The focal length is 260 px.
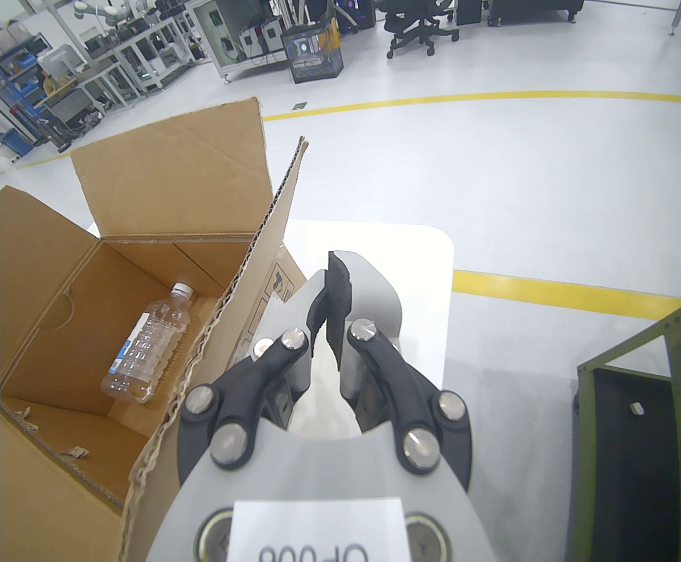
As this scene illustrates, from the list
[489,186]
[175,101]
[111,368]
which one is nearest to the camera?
[111,368]

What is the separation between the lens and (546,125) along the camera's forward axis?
1.312m

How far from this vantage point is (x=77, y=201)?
93.58 inches

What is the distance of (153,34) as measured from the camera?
350.3 cm

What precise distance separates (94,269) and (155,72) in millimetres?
4957

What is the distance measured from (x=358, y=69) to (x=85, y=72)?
13.337ft

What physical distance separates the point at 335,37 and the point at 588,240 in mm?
2605

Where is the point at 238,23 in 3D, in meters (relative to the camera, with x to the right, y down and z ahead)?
(-0.999, -2.846, 2.704)

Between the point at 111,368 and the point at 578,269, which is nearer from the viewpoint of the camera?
the point at 111,368

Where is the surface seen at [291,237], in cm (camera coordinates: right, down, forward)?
(-6.9, -6.8, 47.8)

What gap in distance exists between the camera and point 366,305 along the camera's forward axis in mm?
104

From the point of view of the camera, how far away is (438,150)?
1416 mm

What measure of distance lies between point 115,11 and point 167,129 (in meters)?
5.537

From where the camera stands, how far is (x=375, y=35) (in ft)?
9.056

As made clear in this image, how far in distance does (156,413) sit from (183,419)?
0.397m

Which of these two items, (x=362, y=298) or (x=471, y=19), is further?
(x=471, y=19)

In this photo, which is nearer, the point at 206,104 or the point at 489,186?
the point at 489,186

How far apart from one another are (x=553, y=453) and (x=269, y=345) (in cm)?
97.0

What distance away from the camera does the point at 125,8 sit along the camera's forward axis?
10.775ft

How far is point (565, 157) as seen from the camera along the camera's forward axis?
3.810ft

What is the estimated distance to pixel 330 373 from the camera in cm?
33.0

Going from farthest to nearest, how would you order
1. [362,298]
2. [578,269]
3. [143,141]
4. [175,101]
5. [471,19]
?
1. [175,101]
2. [471,19]
3. [578,269]
4. [143,141]
5. [362,298]

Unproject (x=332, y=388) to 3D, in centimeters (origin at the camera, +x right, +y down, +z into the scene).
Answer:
(0.5, 14.4, 31.9)
